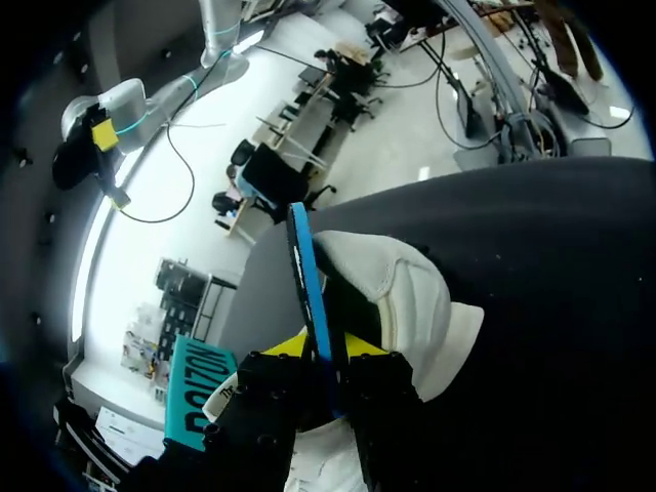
- For this image, is the camera closer to the point at (x=328, y=177) or not, when compared with the point at (x=289, y=313)?
A: Yes
B: No
- B: No
- For this image, is the camera closer to the point at (x=166, y=271) or not, when compared with the point at (x=502, y=235)?
A: No
B: Yes
- A: No
- camera to the point at (x=177, y=118) distance pls
A: 26.1ft
B: 13.8ft
C: 3.8ft
D: 7.3ft
- D: 7.3ft
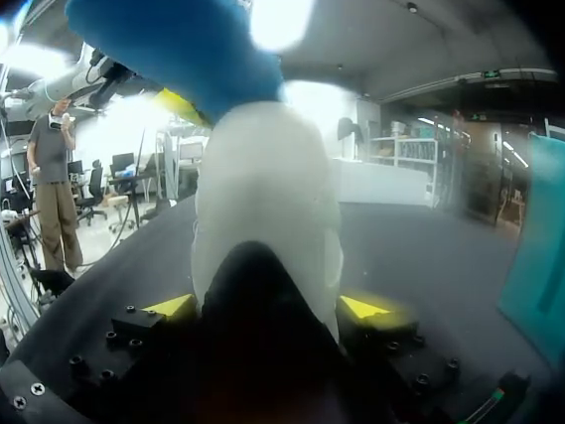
- For this image, is the camera closer to the point at (x=376, y=171) or not, when compared with the point at (x=114, y=138)?
A: Yes
B: No
- A: Yes
- For this image, is the camera closer to the point at (x=94, y=177) or not, when compared with the point at (x=156, y=301)?
A: No
B: Yes
- A: No
- camera to the point at (x=130, y=255) distance pls
A: 0.6ft
B: 1.3ft
C: 2.6ft
- A: 0.6ft
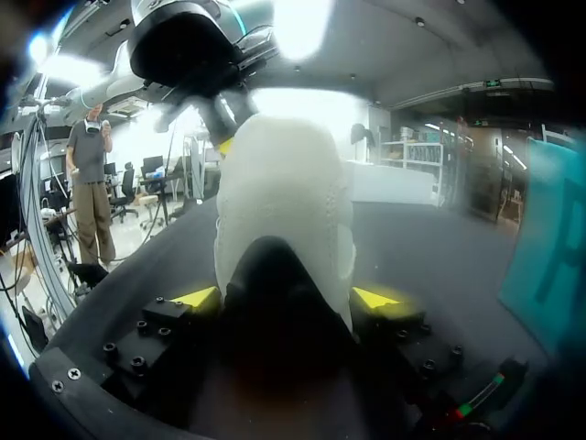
- For this image, is the camera closer to the point at (x=348, y=95) or not, when compared with the point at (x=364, y=257)?
A: Yes
B: No
- B: No
- For this image, is the camera closer to the point at (x=378, y=168) or not, when compared with the point at (x=197, y=171)?
A: No
B: Yes
- B: Yes
- camera to the point at (x=288, y=90) distance pls
A: 12.6ft
B: 6.4ft
- A: 12.6ft
